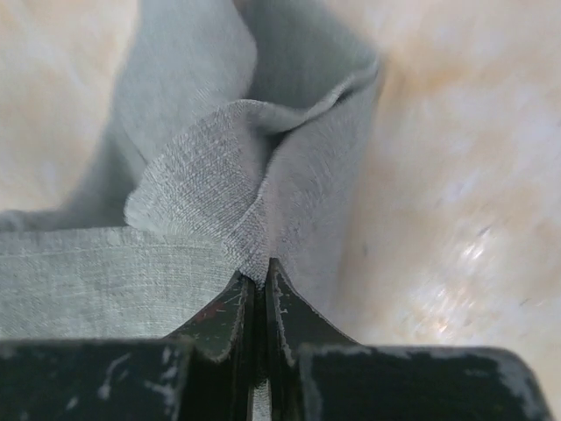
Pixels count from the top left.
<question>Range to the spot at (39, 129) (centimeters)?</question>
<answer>25.5</answer>
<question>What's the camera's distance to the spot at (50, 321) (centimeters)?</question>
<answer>18.3</answer>
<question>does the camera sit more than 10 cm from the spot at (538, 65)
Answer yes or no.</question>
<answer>yes</answer>
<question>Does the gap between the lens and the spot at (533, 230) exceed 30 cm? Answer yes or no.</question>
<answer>no</answer>
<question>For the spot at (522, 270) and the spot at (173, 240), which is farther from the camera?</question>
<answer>spot at (522, 270)</answer>
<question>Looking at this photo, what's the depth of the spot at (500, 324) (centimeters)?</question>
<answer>19.7</answer>
